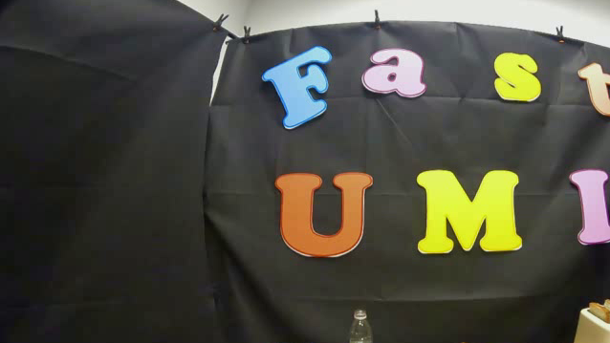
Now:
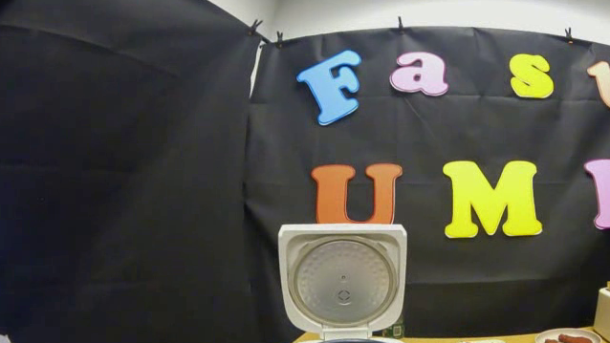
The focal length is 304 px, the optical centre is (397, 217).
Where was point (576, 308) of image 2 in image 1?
[555, 327]
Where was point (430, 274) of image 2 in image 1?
[402, 291]
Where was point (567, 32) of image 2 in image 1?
[558, 31]
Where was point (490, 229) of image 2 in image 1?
[467, 244]
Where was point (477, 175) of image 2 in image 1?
[454, 185]
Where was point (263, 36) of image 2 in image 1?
[229, 32]
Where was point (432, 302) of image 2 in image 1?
[404, 321]
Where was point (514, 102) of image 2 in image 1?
[497, 105]
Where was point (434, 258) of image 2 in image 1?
[406, 274]
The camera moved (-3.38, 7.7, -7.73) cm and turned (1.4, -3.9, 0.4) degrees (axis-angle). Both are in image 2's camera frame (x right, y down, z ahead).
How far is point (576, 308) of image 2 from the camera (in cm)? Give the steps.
Match in image 1: (555, 327)
Lens distortion: too large to triangulate
Estimated depth: about 97.9 cm
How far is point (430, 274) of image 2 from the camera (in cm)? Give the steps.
Match in image 1: (402, 291)
Lens distortion: too large to triangulate
Estimated depth: about 103.9 cm
